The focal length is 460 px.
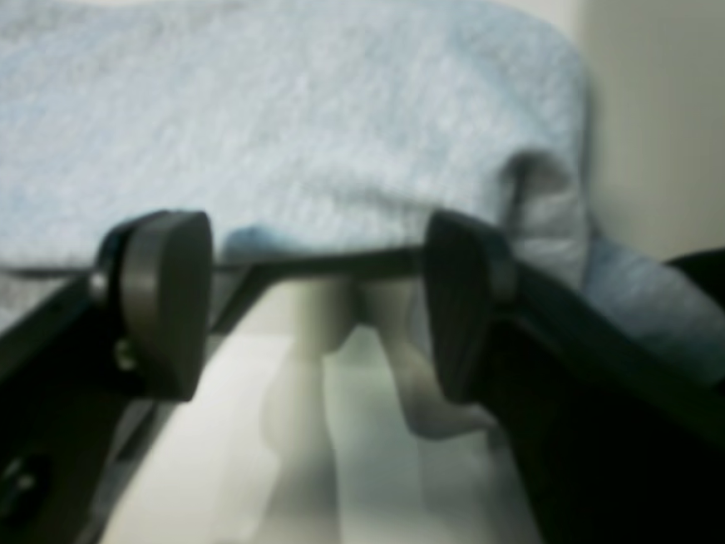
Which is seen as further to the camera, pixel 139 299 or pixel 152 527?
pixel 152 527

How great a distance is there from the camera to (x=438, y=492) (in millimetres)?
172

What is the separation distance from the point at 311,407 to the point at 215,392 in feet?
0.122

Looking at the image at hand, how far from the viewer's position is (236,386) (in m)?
0.171

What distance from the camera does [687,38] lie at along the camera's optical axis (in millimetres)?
205

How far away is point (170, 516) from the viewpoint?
164mm

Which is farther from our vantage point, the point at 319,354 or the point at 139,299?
the point at 319,354

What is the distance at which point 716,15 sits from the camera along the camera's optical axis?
8.15 inches

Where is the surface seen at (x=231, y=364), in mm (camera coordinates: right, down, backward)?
(-51, 36, -172)

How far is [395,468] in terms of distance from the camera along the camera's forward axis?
0.564 feet

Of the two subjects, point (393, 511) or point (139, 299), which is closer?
point (139, 299)

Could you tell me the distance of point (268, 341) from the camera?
0.567 feet

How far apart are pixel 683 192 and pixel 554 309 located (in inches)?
6.39

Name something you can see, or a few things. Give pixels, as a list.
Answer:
- t-shirt (195, 94)

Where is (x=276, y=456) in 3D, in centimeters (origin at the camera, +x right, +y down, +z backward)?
(-3.3, 6.9, -16.9)

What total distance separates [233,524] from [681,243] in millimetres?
206

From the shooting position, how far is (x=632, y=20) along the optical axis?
205 millimetres

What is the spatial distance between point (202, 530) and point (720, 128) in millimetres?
261
